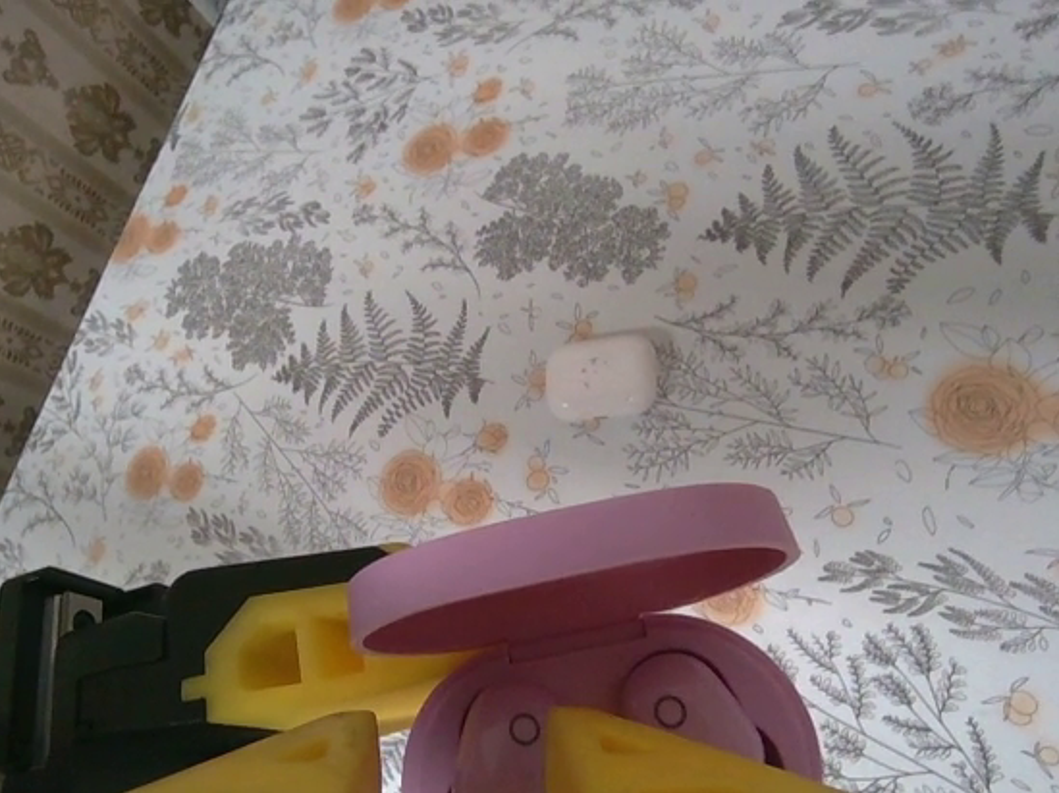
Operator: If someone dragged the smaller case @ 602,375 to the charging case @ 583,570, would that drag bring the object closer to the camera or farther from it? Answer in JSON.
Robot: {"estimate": "closer"}
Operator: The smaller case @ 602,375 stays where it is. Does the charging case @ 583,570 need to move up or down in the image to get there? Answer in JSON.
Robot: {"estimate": "up"}
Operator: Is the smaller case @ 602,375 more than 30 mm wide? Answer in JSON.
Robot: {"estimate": true}
